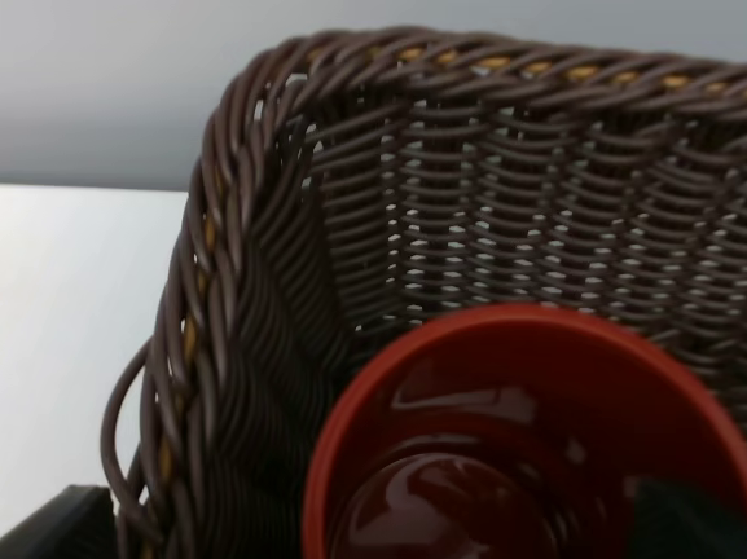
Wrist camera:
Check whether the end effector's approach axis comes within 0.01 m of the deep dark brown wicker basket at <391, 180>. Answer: No
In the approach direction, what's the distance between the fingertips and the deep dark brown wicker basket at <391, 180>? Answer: 0.099 m
